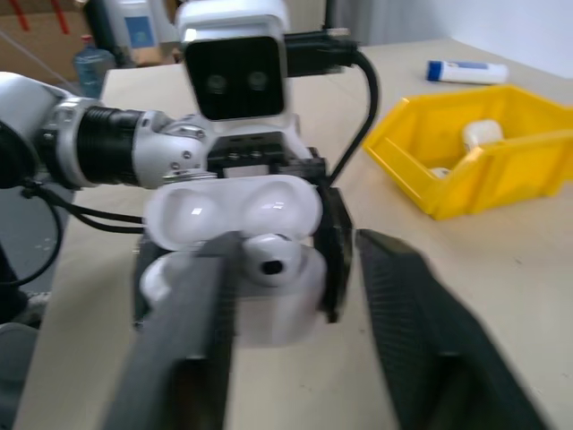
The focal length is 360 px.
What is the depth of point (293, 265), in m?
0.102
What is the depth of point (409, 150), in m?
0.402
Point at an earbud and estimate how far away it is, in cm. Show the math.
Location: (273, 262)
Edges: (246, 260), (302, 260)
Apparent size = 302 - 246 = 56 px
Actual size ≈ 1.6 cm
Depth = focal length × actual size / apparent size = 360 × 1.6 / 56 = 10.3 cm
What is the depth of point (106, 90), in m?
0.647
